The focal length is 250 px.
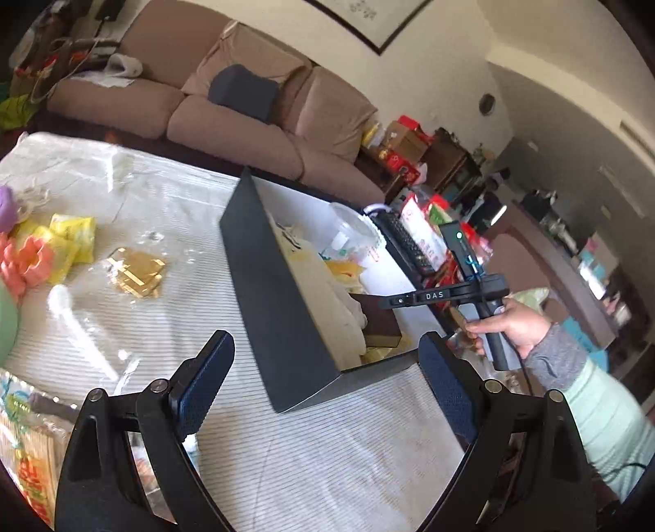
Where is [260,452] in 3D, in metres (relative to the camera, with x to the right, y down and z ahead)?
(-0.062, 0.183, 0.193)

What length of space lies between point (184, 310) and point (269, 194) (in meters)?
0.24

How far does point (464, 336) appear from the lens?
405mm

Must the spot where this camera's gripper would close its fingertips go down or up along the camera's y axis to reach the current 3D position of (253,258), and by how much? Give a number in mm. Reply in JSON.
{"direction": "up", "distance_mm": 43}

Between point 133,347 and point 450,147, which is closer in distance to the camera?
point 133,347

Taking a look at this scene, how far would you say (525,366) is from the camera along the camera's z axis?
0.24 meters

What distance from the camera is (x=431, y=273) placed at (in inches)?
19.74

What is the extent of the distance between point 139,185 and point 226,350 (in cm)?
40.5

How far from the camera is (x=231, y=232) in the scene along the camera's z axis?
36.0cm

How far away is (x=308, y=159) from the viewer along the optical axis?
1156 millimetres

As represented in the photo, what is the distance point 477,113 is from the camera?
7.136 ft

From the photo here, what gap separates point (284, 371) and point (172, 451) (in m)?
0.20

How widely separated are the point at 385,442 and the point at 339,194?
1.19 m

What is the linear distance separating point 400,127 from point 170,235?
7.081 ft

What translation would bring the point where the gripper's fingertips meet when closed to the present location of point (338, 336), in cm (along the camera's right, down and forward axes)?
(1.6, 4.3, 14.0)

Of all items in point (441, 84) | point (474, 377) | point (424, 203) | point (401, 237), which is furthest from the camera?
point (441, 84)

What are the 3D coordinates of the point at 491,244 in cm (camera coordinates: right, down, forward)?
(118.2, -14.7, 152.5)

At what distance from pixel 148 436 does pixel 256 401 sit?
8.49 inches

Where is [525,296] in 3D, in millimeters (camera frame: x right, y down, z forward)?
(1231, 192, 1196)

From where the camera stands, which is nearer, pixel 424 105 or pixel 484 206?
pixel 424 105

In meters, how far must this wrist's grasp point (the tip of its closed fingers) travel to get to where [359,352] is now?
0.17

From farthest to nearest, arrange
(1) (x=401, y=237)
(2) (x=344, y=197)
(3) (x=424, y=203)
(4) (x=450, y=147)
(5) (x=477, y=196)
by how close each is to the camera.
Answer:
1. (5) (x=477, y=196)
2. (4) (x=450, y=147)
3. (2) (x=344, y=197)
4. (3) (x=424, y=203)
5. (1) (x=401, y=237)

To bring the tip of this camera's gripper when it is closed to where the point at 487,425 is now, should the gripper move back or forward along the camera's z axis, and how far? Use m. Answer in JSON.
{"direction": "back", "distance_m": 0.079}

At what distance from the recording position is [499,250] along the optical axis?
4.852ft

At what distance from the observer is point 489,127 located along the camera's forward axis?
7.901 feet

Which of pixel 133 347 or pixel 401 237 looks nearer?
pixel 133 347

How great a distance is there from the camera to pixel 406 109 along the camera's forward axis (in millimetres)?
1897
